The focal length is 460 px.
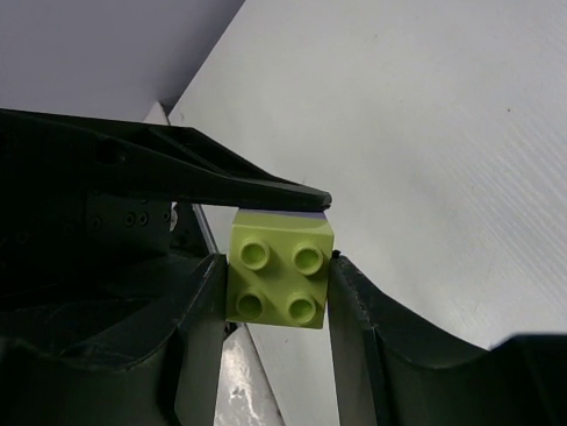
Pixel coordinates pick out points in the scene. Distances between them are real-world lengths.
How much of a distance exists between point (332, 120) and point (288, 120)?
2.44 inches

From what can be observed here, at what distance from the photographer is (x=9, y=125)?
0.12 meters

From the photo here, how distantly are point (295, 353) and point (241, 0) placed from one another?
1.576ft

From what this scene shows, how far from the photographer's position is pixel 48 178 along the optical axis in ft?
0.44

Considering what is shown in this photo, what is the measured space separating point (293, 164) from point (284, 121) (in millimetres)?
53

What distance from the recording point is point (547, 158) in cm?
30.5

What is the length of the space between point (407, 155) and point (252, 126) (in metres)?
0.21

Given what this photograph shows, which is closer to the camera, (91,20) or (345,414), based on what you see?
(345,414)

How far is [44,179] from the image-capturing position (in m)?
0.13

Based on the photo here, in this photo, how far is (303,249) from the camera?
135 mm

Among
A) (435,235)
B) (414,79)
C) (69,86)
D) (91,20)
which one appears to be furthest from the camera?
(69,86)

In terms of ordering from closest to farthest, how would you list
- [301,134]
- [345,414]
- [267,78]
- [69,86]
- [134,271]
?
[345,414] < [134,271] < [301,134] < [267,78] < [69,86]

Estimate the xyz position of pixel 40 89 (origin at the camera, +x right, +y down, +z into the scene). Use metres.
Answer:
(-0.340, -0.173, 0.626)

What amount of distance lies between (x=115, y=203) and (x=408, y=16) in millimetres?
330

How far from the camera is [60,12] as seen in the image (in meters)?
0.56

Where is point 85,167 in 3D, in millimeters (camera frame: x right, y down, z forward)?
(-62, -14, 141)

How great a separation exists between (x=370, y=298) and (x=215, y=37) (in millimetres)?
637

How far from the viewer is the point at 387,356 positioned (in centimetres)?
6.7

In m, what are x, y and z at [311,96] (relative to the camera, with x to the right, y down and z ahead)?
(0.029, -0.120, 0.470)

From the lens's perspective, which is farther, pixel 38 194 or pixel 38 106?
pixel 38 106

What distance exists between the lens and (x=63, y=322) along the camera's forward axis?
143 millimetres

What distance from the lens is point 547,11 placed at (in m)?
0.32

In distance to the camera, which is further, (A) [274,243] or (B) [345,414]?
(A) [274,243]
